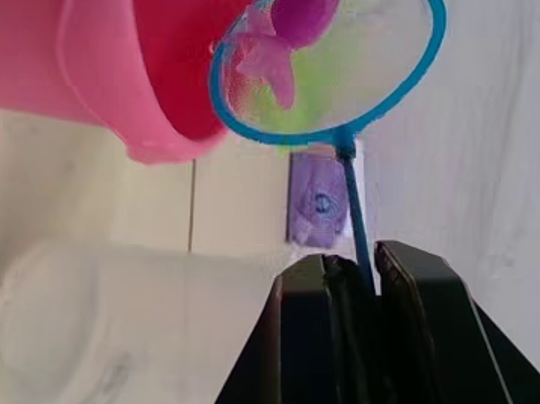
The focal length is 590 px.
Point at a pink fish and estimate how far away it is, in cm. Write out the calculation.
Position in the image: (302, 21)
Endpoints: (246, 13), (312, 44)
Size in pixels = √((312 − 246)² + (44 − 13)²) = 73 px
Actual size ≈ 2.2 cm
Distance from the camera = focal length × actual size ÷ size in pixels = 590 × 2.2 ÷ 73 = 17.8 cm
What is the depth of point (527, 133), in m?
0.727
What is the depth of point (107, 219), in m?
0.286
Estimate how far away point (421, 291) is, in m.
0.070
